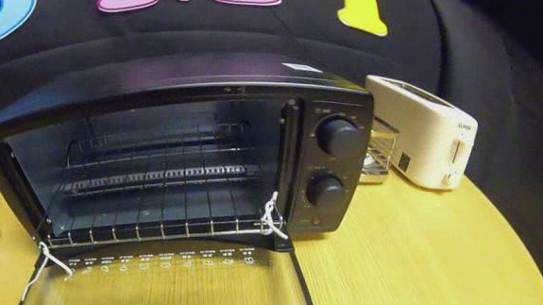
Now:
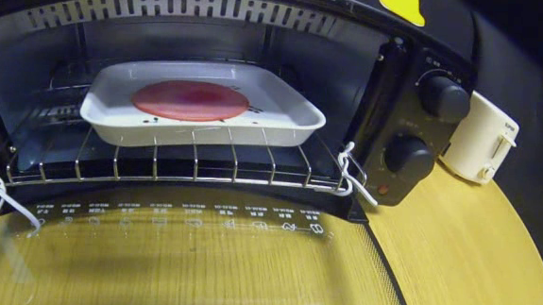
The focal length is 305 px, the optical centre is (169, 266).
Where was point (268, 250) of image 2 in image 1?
[226, 279]
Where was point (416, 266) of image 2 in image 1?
[354, 278]
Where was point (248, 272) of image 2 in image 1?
[210, 296]
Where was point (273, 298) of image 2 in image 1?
out of view
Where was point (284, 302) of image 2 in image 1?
out of view
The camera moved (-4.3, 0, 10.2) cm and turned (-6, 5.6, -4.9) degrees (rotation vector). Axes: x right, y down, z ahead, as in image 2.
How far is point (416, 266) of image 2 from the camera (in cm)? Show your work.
Same point in image 1: (354, 278)
Lens distortion: too large to triangulate
Depth by eye ≈ 19.1 cm
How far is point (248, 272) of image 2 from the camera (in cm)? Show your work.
Same point in image 1: (210, 296)
Lens distortion: small
With the camera's turn undone = (210, 296) rotated by (6, -5.6, 4.9) degrees = (179, 266)
Parallax in x = 179 − 248 = -69 px
Pixels from centre = 179 − 169 = 10 px
Depth = (focal length × move right − pixels from centre × move ahead) ÷ parallax = (305 × (-4.3) − 10 × 10.2) ÷ (-69) = (-1311.5 − 102) ÷ (-69) = -1413.5 ÷ (-69) = 20.5 cm
